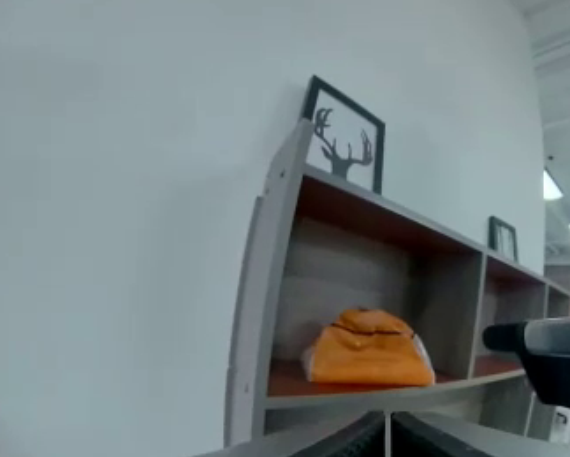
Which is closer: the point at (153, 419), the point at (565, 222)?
the point at (153, 419)

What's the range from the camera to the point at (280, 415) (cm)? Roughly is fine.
33 centimeters

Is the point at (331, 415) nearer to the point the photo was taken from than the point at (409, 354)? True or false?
false

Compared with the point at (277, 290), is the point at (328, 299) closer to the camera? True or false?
false

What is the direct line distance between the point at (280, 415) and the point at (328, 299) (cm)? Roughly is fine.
18 centimeters

